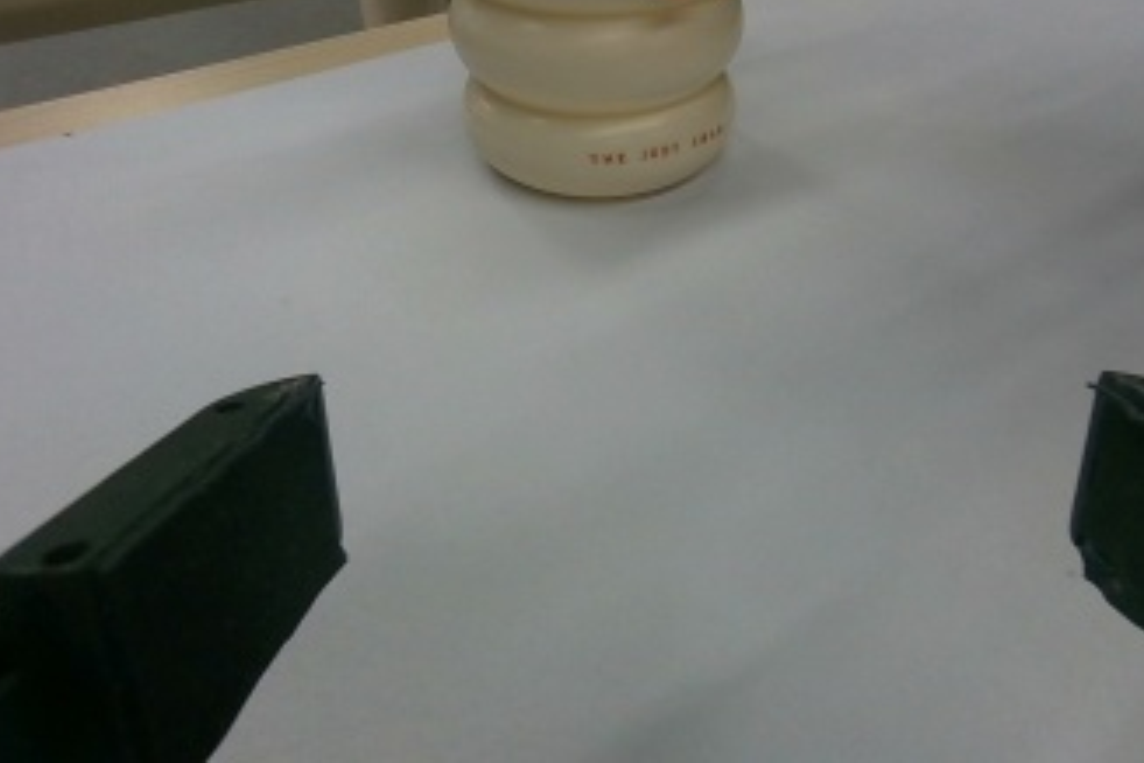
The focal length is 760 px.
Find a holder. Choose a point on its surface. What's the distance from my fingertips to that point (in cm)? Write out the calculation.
Where the fingertips would meet: at (708, 393), depth ≈ 11.4 cm
Holder: at (603, 82), depth ≈ 24.3 cm
Forward = object depth − fingertip depth = 24.3 − 11.4 = 12.9 cm
Right of the fingertips ≈ -2.2 cm
Down from the fingertips ≈ -9.1 cm
Straight-line distance = √(forward² + right² + down²) = √(12.9² + (-2.2)² + (-9.1)²) = 15.9 cm
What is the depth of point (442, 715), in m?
0.145
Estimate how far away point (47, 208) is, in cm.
27.1
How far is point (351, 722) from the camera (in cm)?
14.4
